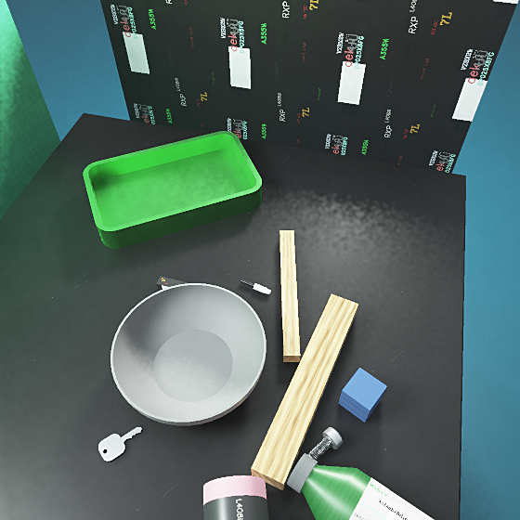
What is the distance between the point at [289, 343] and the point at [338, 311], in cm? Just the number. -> 6.4
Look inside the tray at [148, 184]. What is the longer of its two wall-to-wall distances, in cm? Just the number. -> 20.2
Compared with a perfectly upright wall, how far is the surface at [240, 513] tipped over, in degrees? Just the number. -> 80
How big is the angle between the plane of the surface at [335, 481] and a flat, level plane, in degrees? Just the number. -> 31
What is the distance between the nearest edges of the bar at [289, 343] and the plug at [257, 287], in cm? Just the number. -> 1.2
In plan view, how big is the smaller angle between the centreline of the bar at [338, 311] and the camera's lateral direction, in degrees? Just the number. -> 65
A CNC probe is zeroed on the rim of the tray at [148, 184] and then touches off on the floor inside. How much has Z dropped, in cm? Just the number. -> 2.6
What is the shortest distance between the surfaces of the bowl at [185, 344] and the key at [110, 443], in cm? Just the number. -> 1.9
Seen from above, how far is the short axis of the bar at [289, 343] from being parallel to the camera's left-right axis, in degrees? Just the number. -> 1
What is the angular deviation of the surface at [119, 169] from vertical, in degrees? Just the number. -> 1
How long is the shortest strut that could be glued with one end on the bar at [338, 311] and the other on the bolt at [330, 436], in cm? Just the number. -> 0.8
